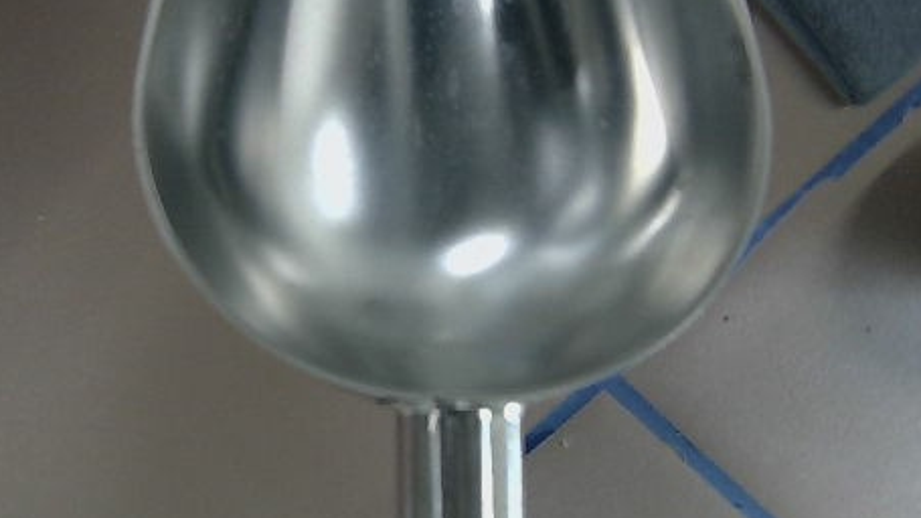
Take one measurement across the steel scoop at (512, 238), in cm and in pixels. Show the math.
Physical span ≈ 9.9 cm
Endpoints: (169, 238), (743, 238)
Apparent span = 743 − 169 = 574 px
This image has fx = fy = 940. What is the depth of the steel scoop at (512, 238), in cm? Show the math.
Depth = focal length × physical span ÷ apparent span = 940 × 9.9 ÷ 574 = 16.2 cm
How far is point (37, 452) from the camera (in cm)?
40.5
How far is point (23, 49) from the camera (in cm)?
34.6
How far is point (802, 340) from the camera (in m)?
0.441
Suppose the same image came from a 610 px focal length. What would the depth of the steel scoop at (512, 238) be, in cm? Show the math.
Depth = focal length × physical span ÷ apparent span = 610 × 9.9 ÷ 574 = 10.5 cm
